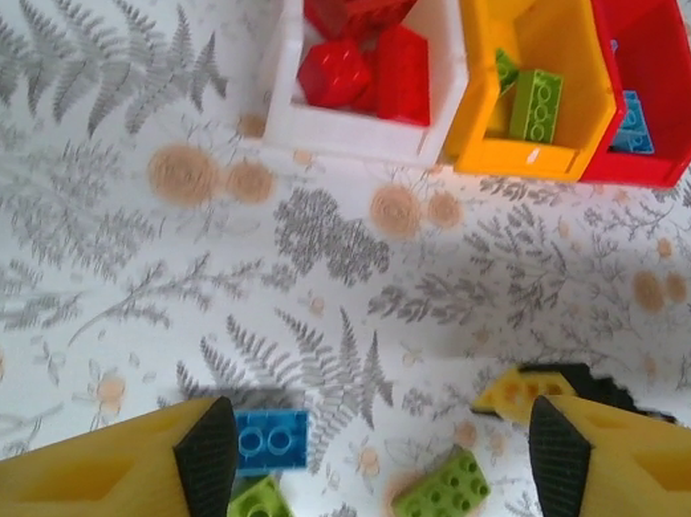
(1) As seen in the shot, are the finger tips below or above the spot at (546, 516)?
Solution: above
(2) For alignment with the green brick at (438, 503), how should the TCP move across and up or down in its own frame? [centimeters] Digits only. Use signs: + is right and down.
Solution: 3.8, 21.8
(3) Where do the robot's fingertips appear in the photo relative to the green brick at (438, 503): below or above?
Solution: above
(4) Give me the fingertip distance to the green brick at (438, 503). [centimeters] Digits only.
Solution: 26.4
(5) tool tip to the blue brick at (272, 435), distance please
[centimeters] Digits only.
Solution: 21.0
